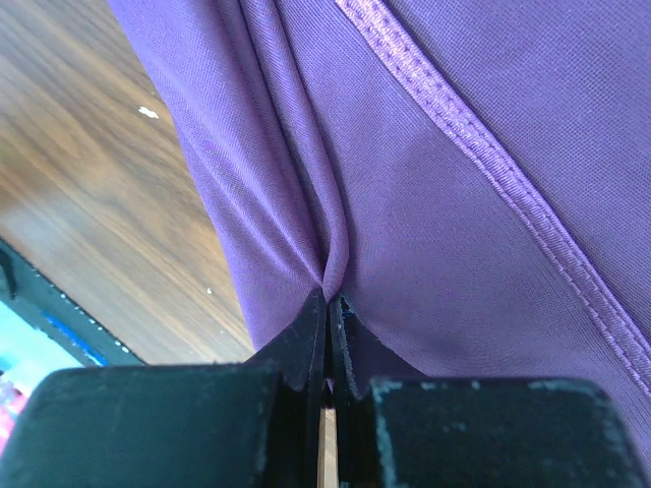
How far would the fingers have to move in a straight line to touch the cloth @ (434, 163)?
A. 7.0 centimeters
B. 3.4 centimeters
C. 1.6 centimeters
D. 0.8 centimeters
A
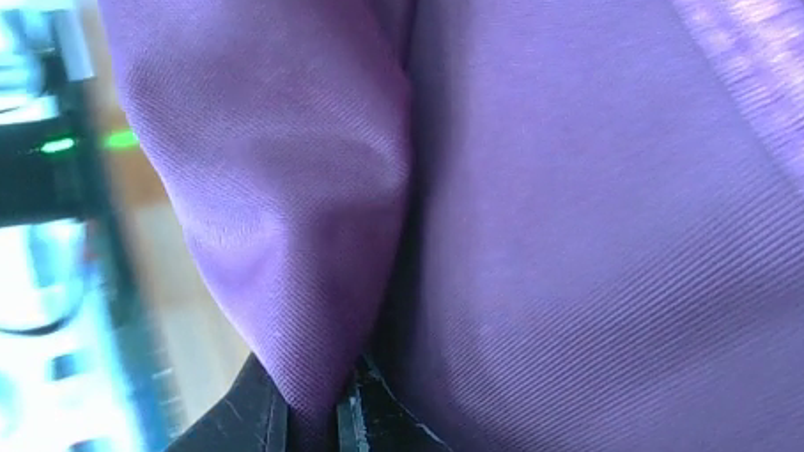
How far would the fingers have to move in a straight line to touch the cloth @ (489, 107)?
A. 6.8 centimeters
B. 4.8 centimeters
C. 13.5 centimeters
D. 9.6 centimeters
A
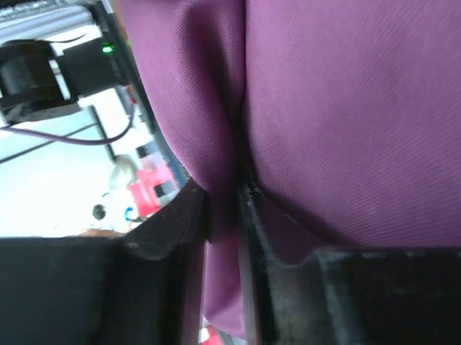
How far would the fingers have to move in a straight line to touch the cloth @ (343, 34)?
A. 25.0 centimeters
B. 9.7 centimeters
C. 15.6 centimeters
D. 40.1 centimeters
B
